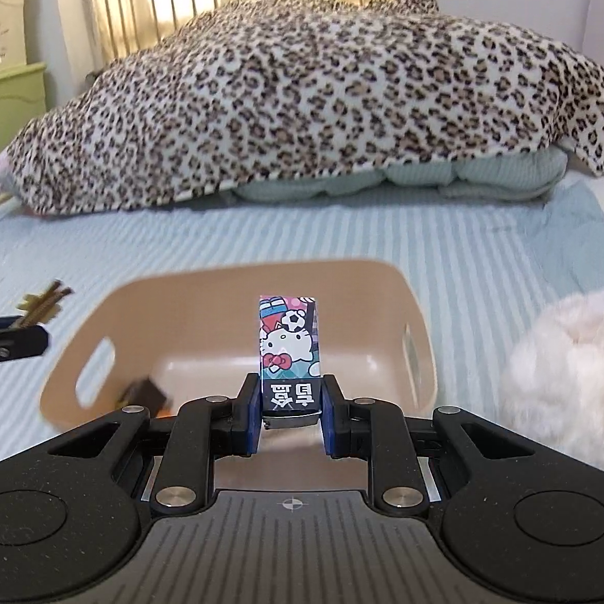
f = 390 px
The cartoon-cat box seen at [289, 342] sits 0.13 meters from the camera.
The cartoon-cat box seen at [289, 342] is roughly 0.02 meters across.
